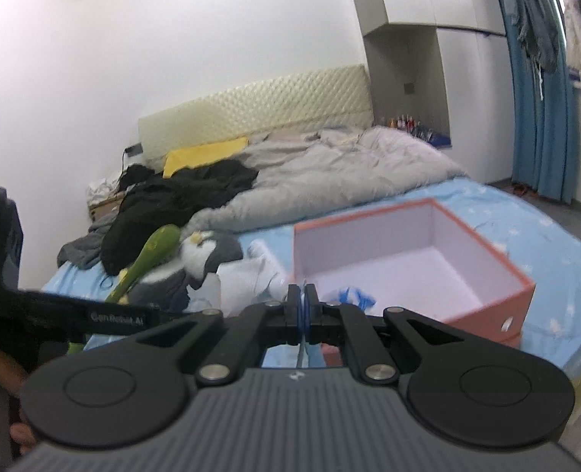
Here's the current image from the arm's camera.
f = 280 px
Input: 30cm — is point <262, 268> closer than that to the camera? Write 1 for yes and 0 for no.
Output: 0
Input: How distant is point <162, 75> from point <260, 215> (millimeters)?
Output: They're about 1814mm apart.
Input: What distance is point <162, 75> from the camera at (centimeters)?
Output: The camera is 182.0cm from point <162, 75>.
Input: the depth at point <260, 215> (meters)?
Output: Maybe 0.831m.
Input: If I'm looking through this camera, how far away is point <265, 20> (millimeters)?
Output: Maybe 1697mm.
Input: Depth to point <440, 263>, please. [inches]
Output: Approximately 20.6in.
